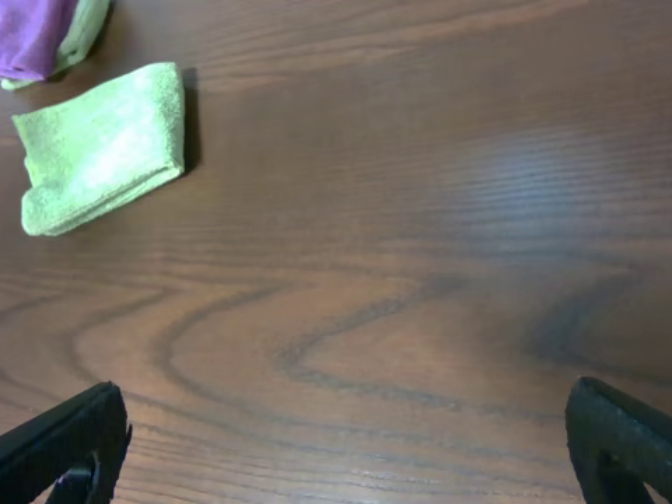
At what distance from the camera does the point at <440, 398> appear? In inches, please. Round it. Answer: I'd estimate 9 inches.
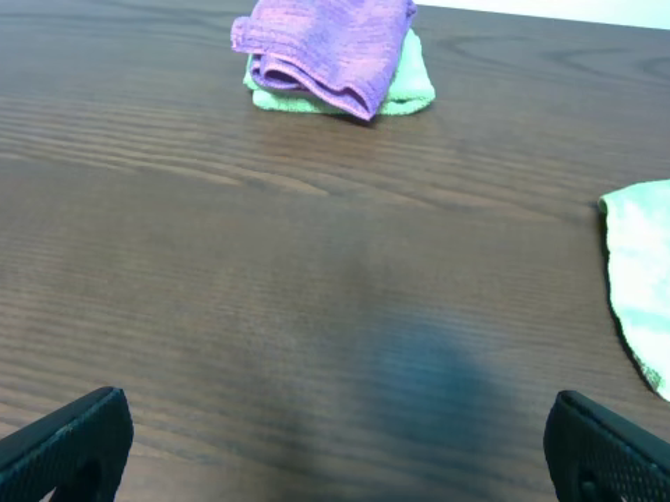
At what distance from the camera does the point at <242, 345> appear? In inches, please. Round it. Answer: I'd estimate 9 inches.
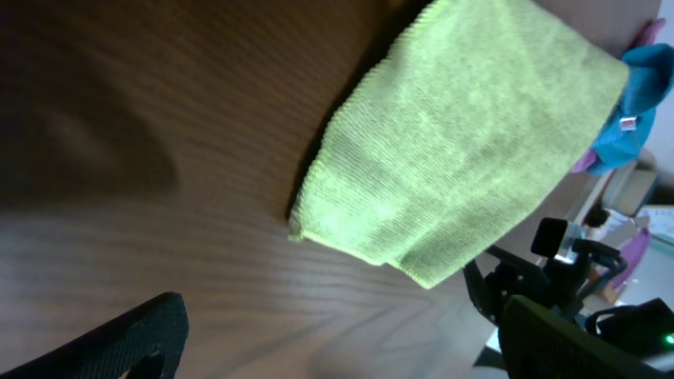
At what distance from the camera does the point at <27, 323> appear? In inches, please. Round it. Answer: I'd estimate 4 inches.
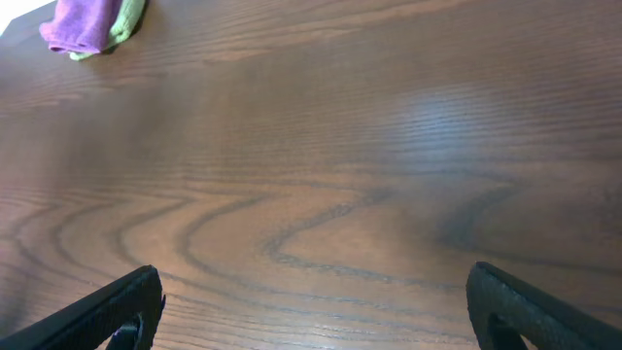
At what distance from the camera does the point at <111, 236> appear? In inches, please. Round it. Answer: I'd estimate 13 inches.
